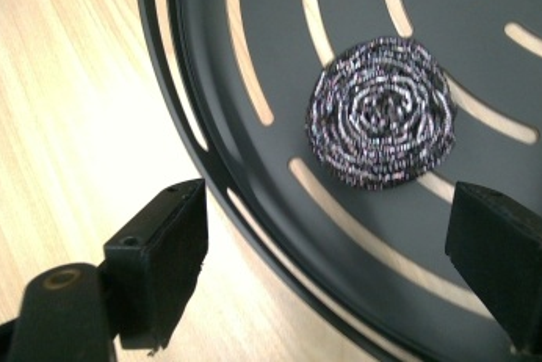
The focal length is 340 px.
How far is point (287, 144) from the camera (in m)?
0.17
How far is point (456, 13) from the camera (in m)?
0.16
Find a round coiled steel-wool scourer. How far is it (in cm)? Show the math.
Location: (383, 110)
Edges: (309, 137), (449, 90)
Size in the image = sqrt((449 - 309)^2 + (137 - 90)^2) = 148 px
Physical size ≈ 5.3 cm
Depth = focal length * physical size / size in the image = 340 * 5.3 / 148 = 12.2 cm
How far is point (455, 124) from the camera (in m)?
0.16
